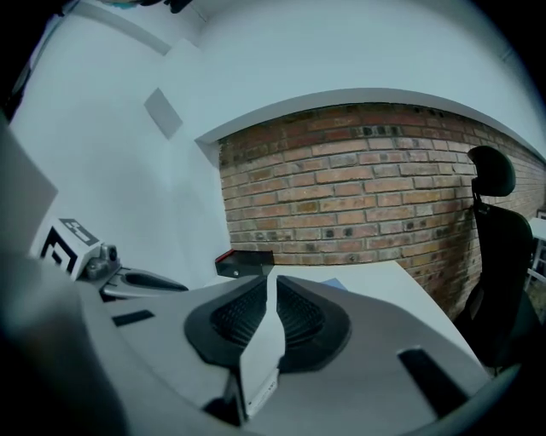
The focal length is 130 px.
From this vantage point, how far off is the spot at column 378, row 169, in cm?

41.8cm

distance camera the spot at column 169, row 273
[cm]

38.9cm

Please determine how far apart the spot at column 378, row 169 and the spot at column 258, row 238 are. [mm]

615mm

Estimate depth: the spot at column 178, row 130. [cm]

47.0cm

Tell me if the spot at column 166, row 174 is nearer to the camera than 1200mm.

yes

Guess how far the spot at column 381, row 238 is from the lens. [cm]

44.0cm

